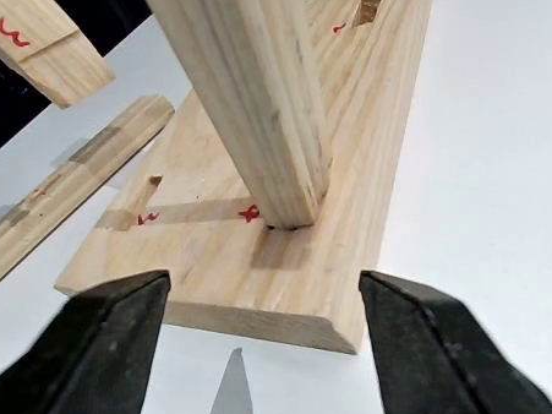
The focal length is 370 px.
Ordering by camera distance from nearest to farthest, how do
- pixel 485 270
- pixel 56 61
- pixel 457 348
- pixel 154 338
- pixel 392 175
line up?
pixel 457 348 → pixel 154 338 → pixel 485 270 → pixel 392 175 → pixel 56 61

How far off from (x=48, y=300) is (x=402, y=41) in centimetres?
23.2

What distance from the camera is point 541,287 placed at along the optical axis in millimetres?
106

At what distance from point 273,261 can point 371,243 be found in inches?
1.41

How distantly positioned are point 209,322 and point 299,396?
0.145 ft

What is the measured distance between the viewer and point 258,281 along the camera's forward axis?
0.122 metres

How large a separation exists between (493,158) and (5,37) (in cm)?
22.2

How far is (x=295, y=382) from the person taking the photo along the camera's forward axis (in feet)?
0.375

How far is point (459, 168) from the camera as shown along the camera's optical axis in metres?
0.151

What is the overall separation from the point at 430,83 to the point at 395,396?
0.170 metres

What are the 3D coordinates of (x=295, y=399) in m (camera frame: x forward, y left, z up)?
(0.110, -0.006, -0.060)

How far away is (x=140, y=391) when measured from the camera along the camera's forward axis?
0.256 ft

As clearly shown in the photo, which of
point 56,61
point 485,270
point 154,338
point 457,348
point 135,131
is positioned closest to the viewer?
point 457,348

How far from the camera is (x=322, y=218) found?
0.129 meters

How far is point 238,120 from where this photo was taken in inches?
4.08

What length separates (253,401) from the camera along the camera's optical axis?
0.377 feet

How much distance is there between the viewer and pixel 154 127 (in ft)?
0.968

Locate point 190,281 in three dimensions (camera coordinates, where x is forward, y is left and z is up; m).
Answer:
(0.137, 0.033, -0.028)

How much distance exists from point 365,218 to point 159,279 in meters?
0.073

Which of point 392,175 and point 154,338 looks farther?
point 392,175

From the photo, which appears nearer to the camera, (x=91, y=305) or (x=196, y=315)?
(x=91, y=305)

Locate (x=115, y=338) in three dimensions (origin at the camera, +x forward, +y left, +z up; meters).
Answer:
(0.067, 0.030, -0.025)
